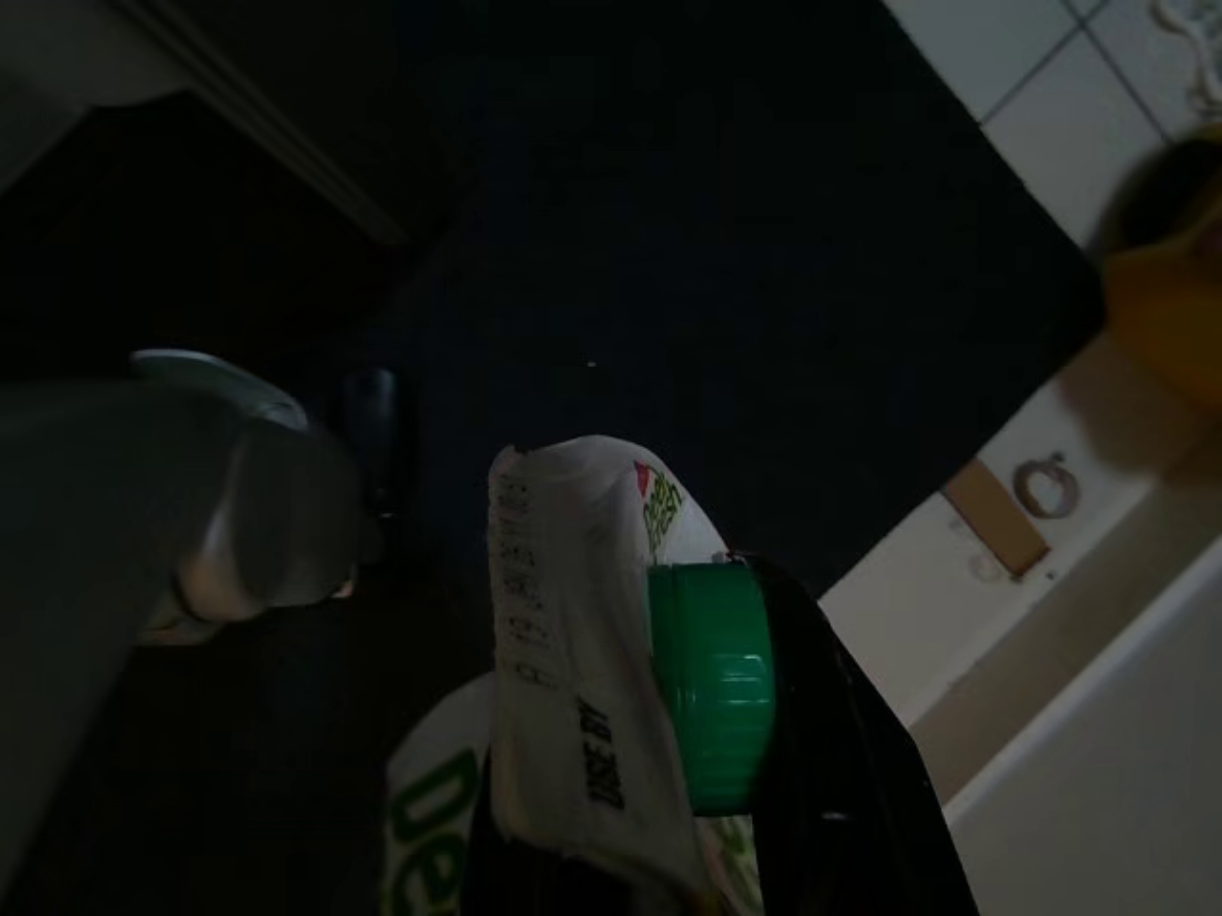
> Estimate the green cap near (711,678)'s real width, not how big it looks in the image. In millimeters, please.
11
> Tell me how long the green cap near (711,678) is, end to end. In millimeters, please.
24
